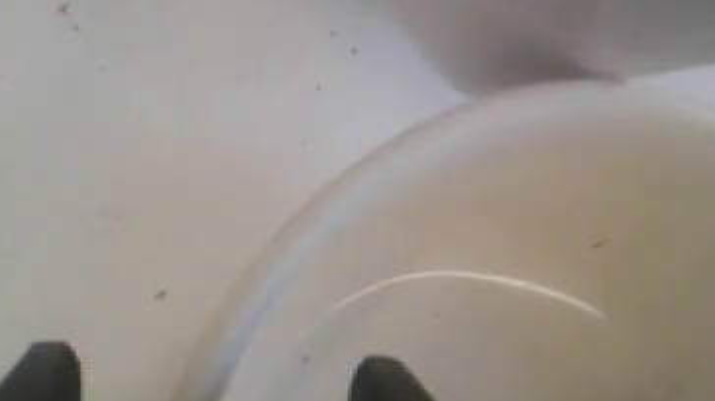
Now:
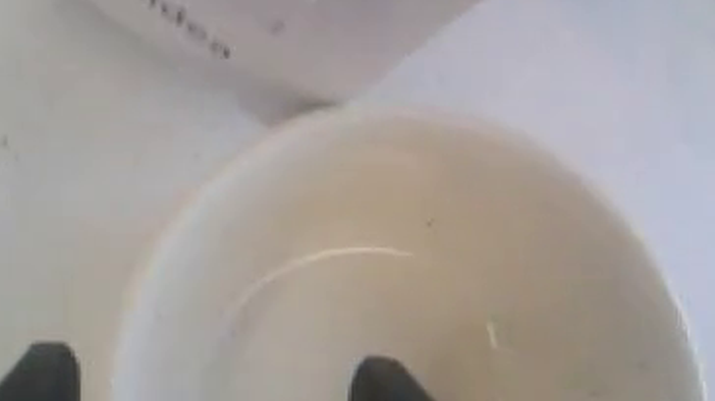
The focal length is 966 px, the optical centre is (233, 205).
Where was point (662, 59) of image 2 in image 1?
out of view
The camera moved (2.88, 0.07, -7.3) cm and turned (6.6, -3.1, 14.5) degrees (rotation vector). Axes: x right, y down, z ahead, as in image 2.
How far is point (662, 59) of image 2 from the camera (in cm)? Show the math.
In image 1: out of view, so can't triangulate
Depth by eye ≈ 28.3 cm
